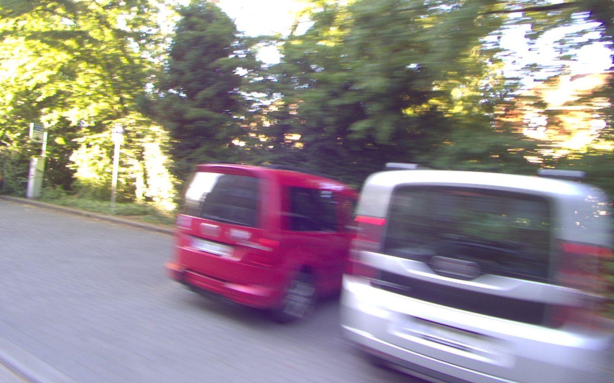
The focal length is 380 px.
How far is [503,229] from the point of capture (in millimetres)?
2711

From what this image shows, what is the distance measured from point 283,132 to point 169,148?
12.3 ft

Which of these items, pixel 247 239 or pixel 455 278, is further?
pixel 247 239

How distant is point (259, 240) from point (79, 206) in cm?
1268

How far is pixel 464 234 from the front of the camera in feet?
9.50

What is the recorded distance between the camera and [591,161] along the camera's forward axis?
22.8 feet

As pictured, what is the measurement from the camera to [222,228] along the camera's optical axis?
4294 millimetres

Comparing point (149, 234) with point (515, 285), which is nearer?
point (515, 285)

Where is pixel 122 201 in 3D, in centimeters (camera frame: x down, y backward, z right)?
(40, -1602, -785)

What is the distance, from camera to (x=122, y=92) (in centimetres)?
1208

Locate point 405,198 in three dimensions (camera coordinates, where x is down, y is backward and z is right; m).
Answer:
(0.07, -3.76, 0.97)

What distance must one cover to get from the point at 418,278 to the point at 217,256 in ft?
7.65

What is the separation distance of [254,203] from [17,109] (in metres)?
17.5

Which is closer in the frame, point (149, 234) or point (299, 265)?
point (299, 265)

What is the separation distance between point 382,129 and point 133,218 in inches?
369

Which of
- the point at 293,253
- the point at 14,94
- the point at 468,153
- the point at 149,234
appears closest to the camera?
the point at 293,253

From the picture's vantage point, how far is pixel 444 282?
9.34ft

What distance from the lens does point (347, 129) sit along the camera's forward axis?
30.4 feet

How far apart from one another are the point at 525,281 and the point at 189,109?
399 inches

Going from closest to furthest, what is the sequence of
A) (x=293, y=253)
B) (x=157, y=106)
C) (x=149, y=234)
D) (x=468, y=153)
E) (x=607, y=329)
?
(x=293, y=253) < (x=607, y=329) < (x=468, y=153) < (x=149, y=234) < (x=157, y=106)

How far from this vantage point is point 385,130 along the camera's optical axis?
7779 mm

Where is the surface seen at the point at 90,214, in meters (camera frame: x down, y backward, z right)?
(0.76, -12.53, -7.24)

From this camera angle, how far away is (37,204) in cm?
1415
